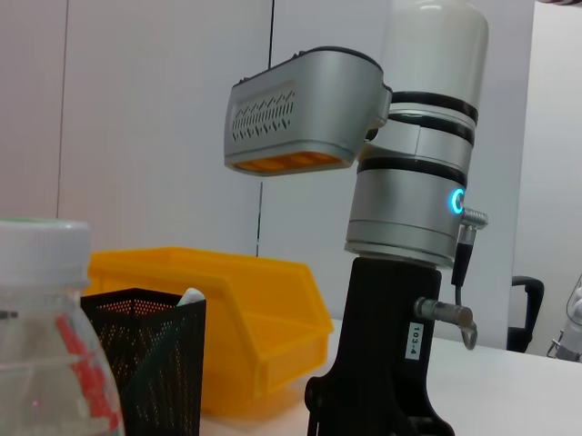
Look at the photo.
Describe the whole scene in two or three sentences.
A robot arm with a silver and black end and a glowing blue ring light reaches down towards a white surface. To its left are a yellow plastic bin, a black mesh container and, close to the camera, a clear bottle with a white lid. Pale panels form the background, and part of what looks like a black chair is visible on the right.
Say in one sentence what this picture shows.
A silver, white and black robot arm with a camera-like unit attached stands on a white surface beside some containers.
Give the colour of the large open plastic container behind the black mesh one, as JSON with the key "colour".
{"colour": "yellow"}
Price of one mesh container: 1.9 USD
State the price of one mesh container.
One mesh container costs 1.9 USD.
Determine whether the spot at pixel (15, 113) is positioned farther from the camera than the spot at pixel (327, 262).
No.
